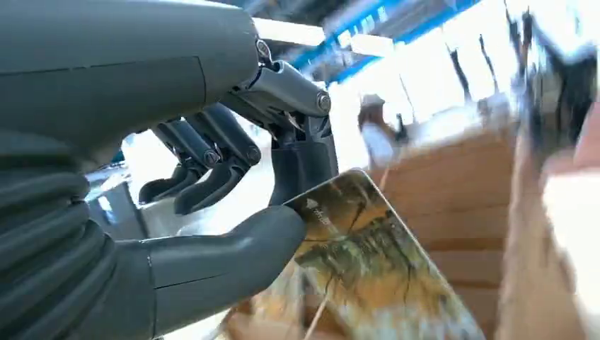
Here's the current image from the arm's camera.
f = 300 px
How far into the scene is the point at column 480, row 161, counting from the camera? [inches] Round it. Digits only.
8
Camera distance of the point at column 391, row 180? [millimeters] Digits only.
266
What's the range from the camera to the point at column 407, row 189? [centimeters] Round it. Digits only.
24
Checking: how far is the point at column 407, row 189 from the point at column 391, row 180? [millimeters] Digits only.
26
